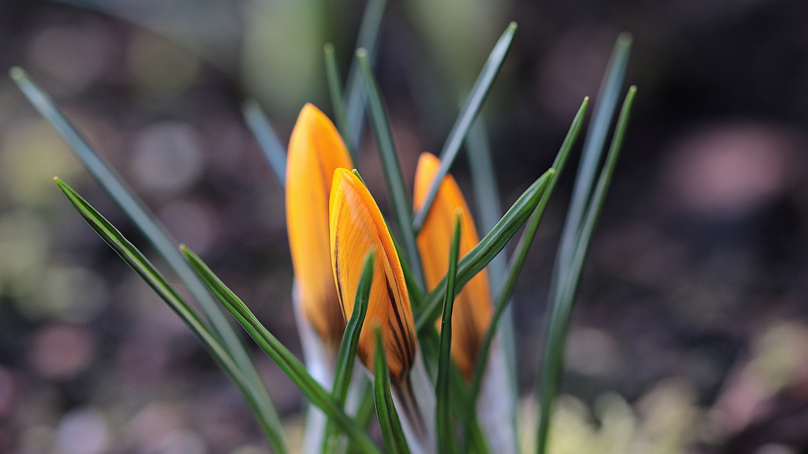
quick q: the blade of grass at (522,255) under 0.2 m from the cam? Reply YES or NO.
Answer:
YES
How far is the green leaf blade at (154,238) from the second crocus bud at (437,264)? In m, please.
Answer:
0.045
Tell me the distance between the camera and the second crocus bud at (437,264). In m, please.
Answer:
0.115
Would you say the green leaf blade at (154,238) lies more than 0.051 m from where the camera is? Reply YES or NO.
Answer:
YES
